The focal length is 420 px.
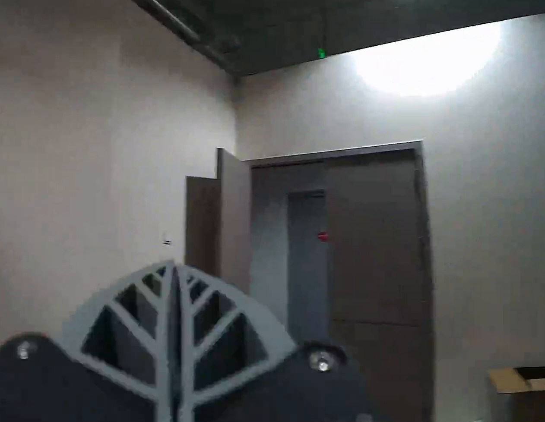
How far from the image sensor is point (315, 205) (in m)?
5.520

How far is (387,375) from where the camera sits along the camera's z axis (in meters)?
3.210

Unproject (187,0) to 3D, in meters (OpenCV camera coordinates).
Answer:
(-0.624, -1.674, 3.125)

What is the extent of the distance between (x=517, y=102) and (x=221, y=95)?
2324mm

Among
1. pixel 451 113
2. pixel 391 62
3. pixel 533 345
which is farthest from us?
pixel 391 62

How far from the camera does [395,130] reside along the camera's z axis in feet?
11.141

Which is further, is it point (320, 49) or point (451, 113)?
point (320, 49)

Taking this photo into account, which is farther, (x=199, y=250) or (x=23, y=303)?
(x=199, y=250)

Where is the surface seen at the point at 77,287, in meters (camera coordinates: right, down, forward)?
(-0.895, 0.384, 1.887)

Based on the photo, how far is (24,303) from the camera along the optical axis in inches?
63.45

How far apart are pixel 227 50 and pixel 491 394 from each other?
3347 mm

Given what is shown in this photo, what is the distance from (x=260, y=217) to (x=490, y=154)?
294.2cm

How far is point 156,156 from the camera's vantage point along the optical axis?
9.325ft

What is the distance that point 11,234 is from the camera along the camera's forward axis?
155.8 centimetres

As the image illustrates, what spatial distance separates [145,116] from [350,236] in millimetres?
1798

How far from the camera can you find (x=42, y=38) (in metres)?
1.707

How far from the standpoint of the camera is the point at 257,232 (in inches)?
213.44
